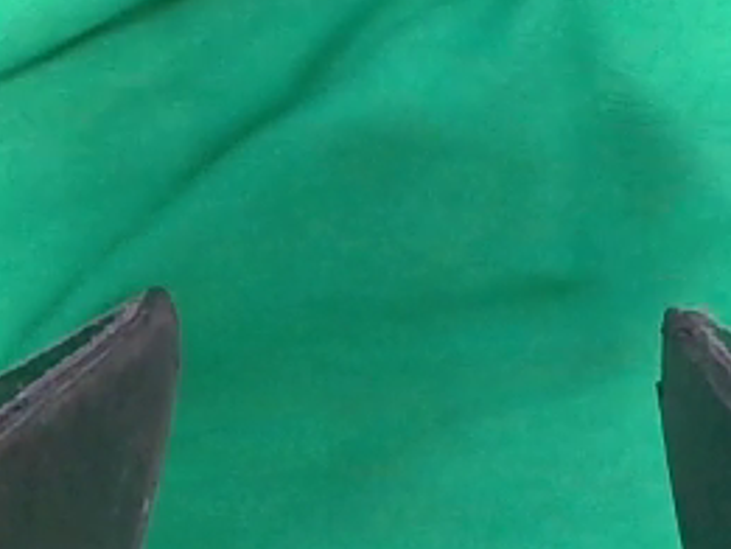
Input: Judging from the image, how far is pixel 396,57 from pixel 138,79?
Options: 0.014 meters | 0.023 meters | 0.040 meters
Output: 0.040 meters
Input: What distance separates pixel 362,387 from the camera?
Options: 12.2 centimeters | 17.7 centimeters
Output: 17.7 centimeters
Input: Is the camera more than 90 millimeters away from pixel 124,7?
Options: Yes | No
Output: Yes
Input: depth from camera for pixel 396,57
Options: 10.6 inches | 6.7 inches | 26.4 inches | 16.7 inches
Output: 6.7 inches
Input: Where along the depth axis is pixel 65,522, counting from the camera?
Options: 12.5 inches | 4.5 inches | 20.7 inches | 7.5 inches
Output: 4.5 inches
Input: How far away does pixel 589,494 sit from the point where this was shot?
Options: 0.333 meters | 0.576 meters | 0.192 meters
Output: 0.192 meters
